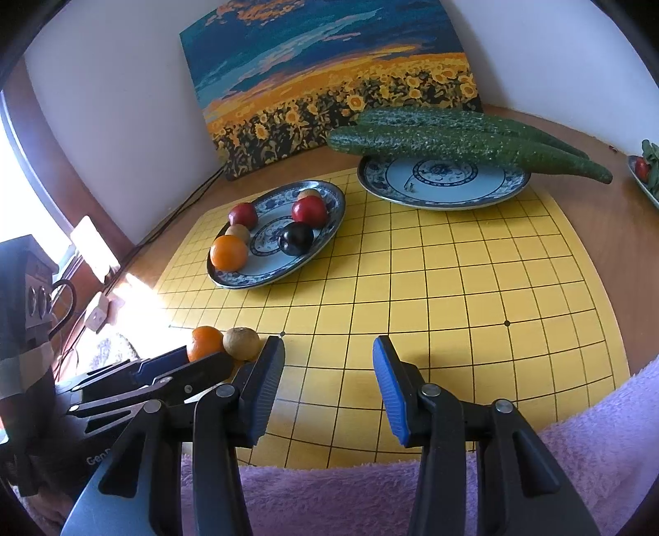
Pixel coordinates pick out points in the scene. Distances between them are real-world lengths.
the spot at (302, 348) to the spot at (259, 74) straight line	45.1 cm
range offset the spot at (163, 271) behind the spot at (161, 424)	24.9 cm
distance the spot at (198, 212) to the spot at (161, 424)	43.3 cm
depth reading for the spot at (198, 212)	40.8 cm
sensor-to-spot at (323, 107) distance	35.5 cm
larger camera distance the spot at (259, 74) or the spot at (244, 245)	The spot at (259, 74)
